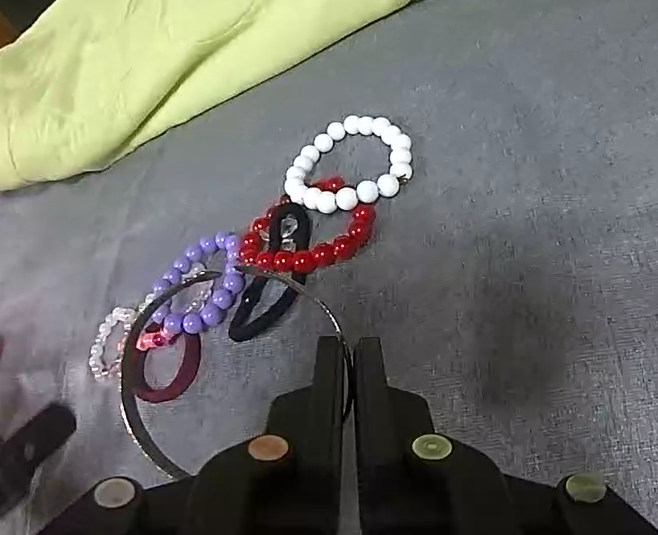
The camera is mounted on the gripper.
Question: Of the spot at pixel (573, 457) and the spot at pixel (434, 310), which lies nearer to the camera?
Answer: The spot at pixel (573, 457).

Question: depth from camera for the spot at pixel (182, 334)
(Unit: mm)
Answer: 244 millimeters.

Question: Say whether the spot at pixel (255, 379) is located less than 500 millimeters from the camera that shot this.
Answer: Yes.

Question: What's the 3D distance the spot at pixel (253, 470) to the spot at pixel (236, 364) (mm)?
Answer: 140 millimeters.

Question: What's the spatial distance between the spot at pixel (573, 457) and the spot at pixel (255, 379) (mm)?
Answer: 128 millimeters.

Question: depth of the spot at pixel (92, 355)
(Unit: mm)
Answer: 281 millimeters.

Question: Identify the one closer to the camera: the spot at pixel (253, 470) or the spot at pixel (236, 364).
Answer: The spot at pixel (253, 470).

